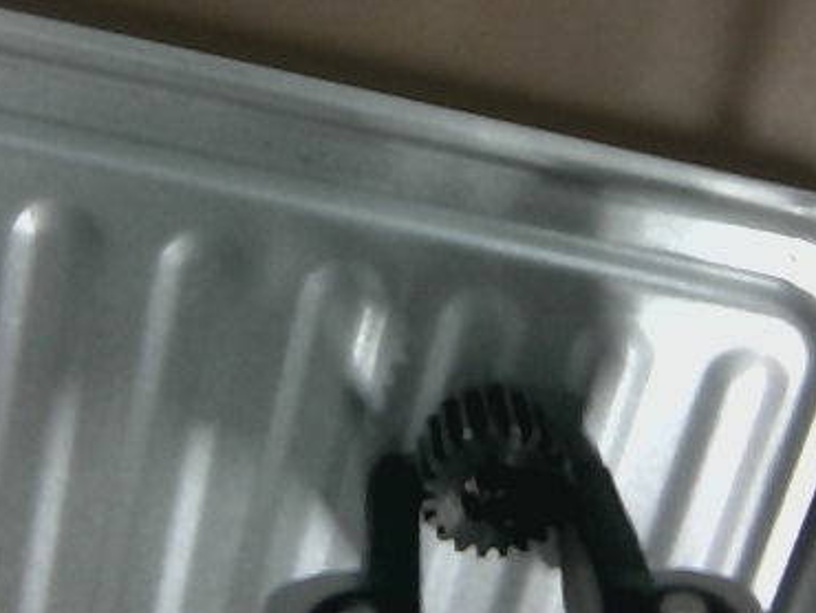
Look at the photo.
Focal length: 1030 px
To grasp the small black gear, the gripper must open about 0.020 m.
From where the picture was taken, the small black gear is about 0.140 m away.
